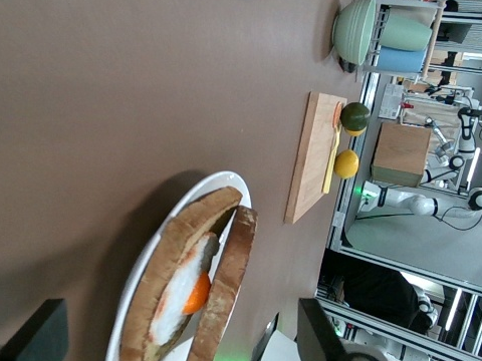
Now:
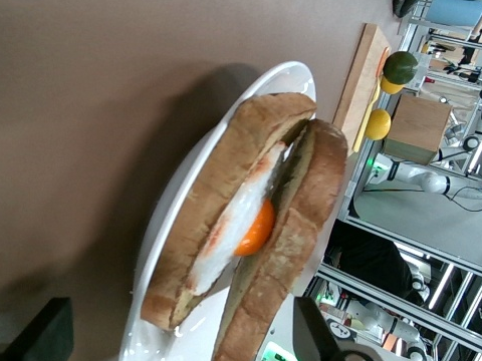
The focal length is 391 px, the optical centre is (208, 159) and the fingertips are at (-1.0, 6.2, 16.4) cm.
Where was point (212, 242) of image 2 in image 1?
[160, 309]
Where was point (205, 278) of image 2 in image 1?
[162, 333]
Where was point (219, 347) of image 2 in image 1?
out of view
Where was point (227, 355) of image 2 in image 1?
out of view
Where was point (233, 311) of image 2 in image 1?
[187, 355]
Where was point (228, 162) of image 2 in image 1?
[164, 258]
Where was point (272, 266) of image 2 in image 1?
[207, 320]
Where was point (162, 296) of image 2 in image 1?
[134, 348]
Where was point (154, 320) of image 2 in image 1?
out of view
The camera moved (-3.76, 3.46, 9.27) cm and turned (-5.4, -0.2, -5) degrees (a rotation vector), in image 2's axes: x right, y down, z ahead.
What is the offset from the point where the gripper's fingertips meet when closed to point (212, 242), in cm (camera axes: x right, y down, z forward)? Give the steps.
Match in image 1: (160, 309)
Lens distortion: small
Corrected for the turn = (160, 309) rotated by (5.4, 0.2, 5) degrees = (152, 264)
Parallax in x = 152 − 212 = -60 px
Pixels from centre = 152 − 208 = -56 px
Depth = (focal length × move right − pixels from centre × move ahead) / parallax = (391 × (-3.76) − (-56) × 9.27) / (-60) = (-1470.16 − (-519.12)) / (-60) = -951.04 / (-60) = 15.9 cm
Right of the camera = (x − centre x) × depth / focal length = (212 − 208) × 15.9 / 391 = 0.2 cm
Down from the camera = (y − centre y) × depth / focal length = (242 − 159) × 15.9 / 391 = 3.4 cm
Offset = (right, down, depth) − fingertips = (0.2, 3.4, 15.9) − (-1.0, 6.2, 16.4) = (1.2, -2.8, -0.5) cm
If I closed now, would that point be between the fingertips? no
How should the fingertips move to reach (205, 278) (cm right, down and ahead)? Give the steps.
Match in image 1: (162, 333)
Lens distortion: small
Corrected for the turn = (162, 333) rotated by (5.4, 0.2, 5) degrees = (152, 286)
Parallax in x = 152 − 205 = -53 px
Pixels from centre = 152 − 208 = -56 px
Depth = (focal length × move right − pixels from centre × move ahead) / parallax = (391 × (-3.76) − (-56) × 9.27) / (-53) = (-1470.16 − (-519.12)) / (-53) = -951.04 / (-53) = 17.9 cm
Right of the camera = (x − centre x) × depth / focal length = (205 − 208) × 17.9 / 391 = -0.1 cm
Down from the camera = (y − centre y) × depth / focal length = (278 − 159) × 17.9 / 391 = 5.4 cm
Offset = (right, down, depth) − fingertips = (-0.1, 5.4, 17.9) − (-1.0, 6.2, 16.4) = (0.9, -0.8, 1.5) cm
If I closed now, would that point be between the fingertips? no
